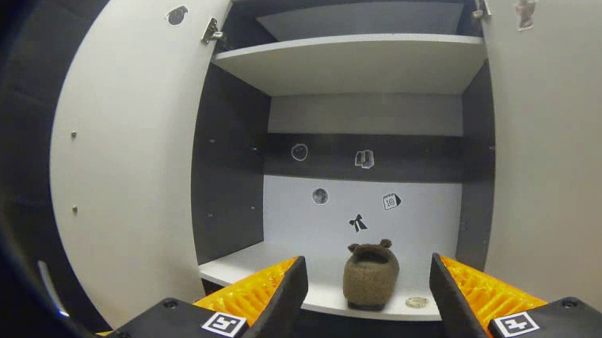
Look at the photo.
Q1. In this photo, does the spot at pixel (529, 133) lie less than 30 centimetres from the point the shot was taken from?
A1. Yes

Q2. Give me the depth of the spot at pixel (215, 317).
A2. About 8.0 centimetres from the camera.

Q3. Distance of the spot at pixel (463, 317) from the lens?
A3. Looks like 7.1 centimetres.

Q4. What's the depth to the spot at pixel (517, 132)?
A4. I'd estimate 18.9 centimetres.

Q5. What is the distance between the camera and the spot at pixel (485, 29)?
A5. It's 24.2 centimetres away.

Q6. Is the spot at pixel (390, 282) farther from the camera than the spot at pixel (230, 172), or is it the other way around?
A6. It's the spot at pixel (230, 172).

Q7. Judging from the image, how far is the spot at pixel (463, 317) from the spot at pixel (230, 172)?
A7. It comes to 55.4 centimetres.

